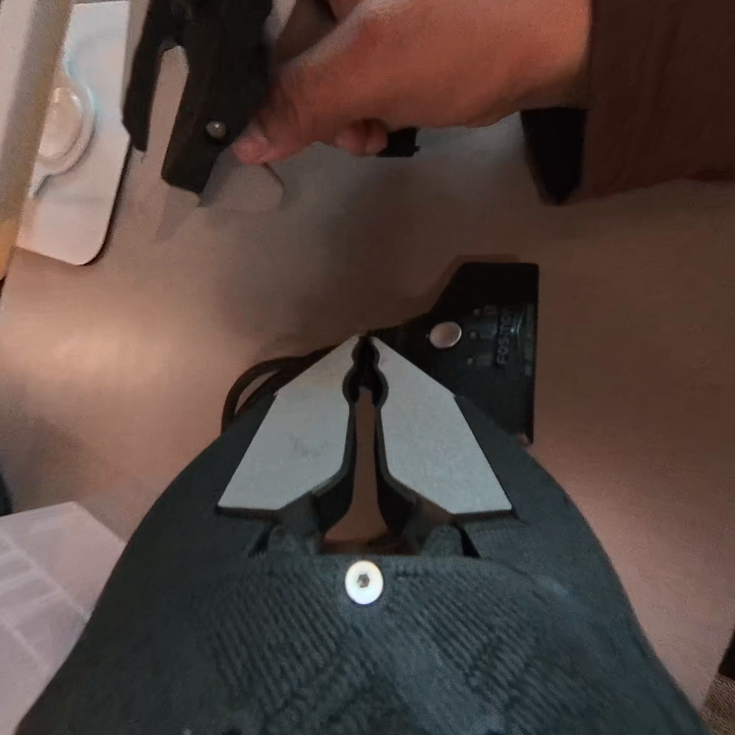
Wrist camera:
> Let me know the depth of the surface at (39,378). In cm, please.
The camera is 28.3 cm from the surface at (39,378).
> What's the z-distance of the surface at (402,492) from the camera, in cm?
Maybe 6.9 cm.
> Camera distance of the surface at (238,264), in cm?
22.2 cm or so.
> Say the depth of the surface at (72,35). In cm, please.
27.9 cm from the camera.
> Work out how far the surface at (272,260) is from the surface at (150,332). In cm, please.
About 12.0 cm.
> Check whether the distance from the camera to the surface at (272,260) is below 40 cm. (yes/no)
yes
